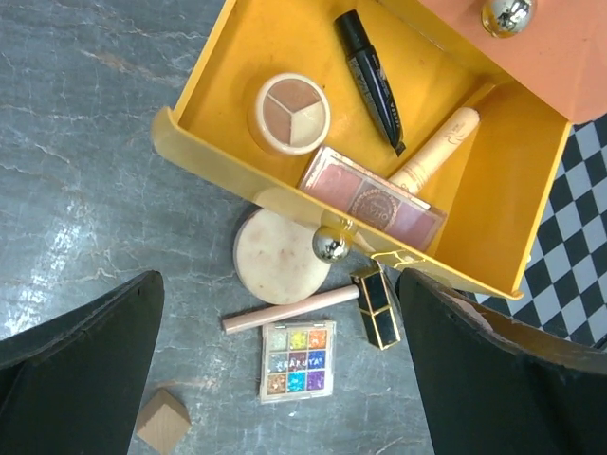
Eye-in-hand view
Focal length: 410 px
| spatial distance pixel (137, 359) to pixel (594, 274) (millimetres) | 562 |
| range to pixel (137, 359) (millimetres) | 118 |
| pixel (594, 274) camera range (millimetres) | 510 |
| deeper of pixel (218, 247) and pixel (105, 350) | pixel (218, 247) |
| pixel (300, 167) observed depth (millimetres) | 263 |
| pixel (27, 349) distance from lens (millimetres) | 77 |
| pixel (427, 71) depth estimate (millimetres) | 304 |
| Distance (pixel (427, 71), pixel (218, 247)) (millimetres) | 213 |
